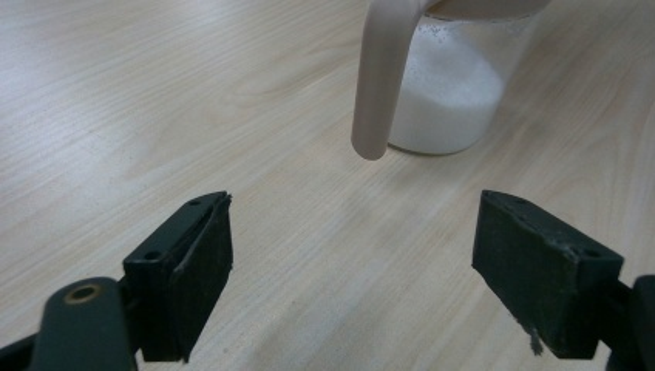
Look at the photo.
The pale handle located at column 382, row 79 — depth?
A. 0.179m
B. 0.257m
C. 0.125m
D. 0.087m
C
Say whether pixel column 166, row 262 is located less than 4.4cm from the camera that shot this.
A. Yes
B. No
B
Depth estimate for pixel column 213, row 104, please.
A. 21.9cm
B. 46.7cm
A
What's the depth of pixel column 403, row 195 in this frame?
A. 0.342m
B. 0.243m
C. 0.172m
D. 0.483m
C
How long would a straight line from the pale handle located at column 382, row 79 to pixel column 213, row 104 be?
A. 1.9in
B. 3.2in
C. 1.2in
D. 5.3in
D
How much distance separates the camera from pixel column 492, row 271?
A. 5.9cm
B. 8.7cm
B
